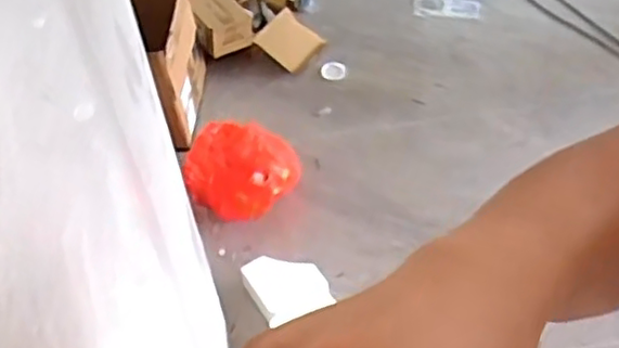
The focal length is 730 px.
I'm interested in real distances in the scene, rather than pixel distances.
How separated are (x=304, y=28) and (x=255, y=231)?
739 mm

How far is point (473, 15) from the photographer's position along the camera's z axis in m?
2.297

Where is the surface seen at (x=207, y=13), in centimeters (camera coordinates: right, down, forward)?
(-29.0, -45.6, 205.9)

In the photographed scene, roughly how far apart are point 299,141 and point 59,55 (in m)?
1.532

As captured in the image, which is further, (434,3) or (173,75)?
(434,3)

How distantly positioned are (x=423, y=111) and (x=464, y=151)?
0.570ft

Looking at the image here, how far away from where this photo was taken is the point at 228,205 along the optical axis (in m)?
1.799

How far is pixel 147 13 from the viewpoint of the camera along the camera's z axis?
1746 mm

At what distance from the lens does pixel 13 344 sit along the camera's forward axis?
1.160 ft

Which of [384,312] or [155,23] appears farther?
[155,23]

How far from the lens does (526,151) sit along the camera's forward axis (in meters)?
1.662

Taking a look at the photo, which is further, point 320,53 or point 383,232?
point 320,53

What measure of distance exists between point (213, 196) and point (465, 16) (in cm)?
101.7

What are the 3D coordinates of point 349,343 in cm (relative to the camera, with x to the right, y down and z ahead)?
(1.2, 5.0, 22.1)

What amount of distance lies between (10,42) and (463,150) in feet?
5.557

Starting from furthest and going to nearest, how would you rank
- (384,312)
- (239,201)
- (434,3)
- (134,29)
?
(434,3) > (239,201) > (134,29) > (384,312)

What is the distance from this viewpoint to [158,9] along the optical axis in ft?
5.910

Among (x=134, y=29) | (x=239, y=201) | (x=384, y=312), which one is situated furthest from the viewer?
(x=239, y=201)

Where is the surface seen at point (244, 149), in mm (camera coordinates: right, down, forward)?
(-163, -62, 1821)

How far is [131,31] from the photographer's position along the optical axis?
927 mm

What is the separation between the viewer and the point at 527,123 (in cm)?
184.6

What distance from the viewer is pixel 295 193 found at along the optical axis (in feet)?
5.971

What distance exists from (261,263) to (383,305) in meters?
1.452
